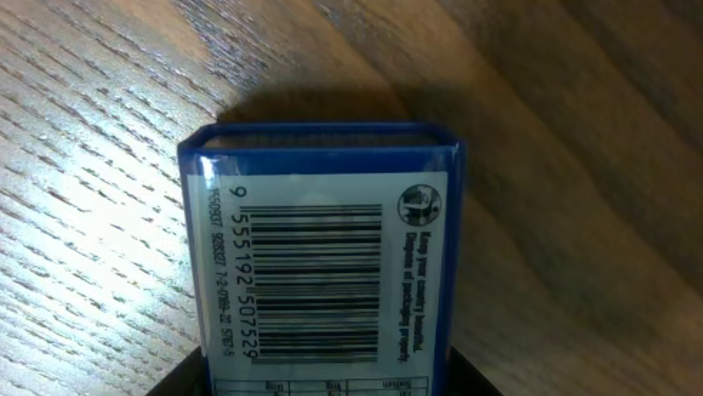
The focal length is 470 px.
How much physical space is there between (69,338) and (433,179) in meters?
0.080

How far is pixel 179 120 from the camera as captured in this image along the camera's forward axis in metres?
0.078

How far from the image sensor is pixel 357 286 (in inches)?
2.53

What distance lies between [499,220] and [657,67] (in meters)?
0.037

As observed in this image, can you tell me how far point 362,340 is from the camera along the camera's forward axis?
6.7 cm

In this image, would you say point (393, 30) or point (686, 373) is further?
point (686, 373)

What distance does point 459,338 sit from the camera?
0.318ft

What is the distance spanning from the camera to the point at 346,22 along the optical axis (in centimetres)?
7.5

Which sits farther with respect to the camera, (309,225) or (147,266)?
(147,266)

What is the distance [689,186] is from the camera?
0.295ft

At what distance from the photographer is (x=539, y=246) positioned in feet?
0.300

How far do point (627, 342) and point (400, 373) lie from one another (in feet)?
0.197

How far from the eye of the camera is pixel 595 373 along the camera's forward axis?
0.103 meters

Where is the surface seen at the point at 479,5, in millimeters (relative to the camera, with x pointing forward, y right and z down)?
(76, 20, -31)

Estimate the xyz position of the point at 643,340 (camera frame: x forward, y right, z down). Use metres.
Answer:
(0.101, 0.062, 0.030)

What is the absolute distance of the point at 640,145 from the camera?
8.6cm

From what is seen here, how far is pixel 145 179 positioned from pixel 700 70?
0.322 feet

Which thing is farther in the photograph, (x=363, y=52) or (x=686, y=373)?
(x=686, y=373)

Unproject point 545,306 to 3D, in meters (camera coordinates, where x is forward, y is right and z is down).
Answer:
(0.096, 0.039, 0.022)

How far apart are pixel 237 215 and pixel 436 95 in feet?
0.133

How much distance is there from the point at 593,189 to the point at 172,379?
81 millimetres
